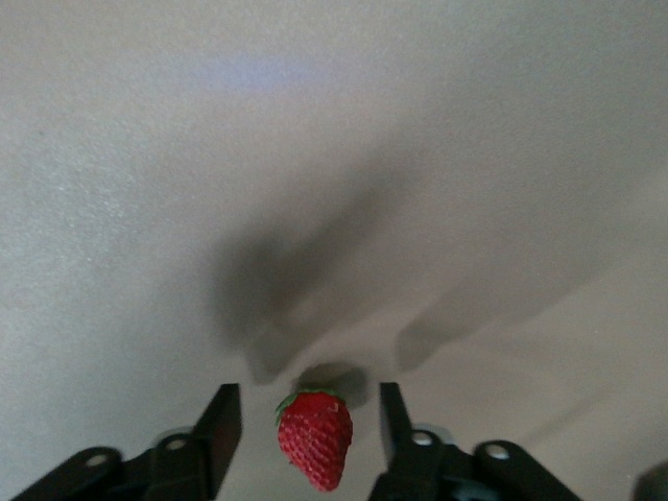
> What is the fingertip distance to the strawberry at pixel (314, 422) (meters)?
roughly 0.009 m
